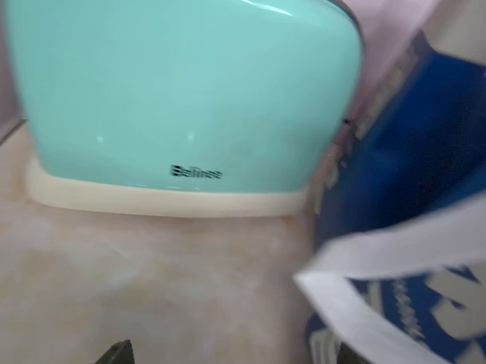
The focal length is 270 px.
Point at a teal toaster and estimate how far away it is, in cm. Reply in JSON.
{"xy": [188, 82], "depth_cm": 16.8}
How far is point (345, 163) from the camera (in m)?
0.237
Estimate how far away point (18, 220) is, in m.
0.223
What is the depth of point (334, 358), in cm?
16.6
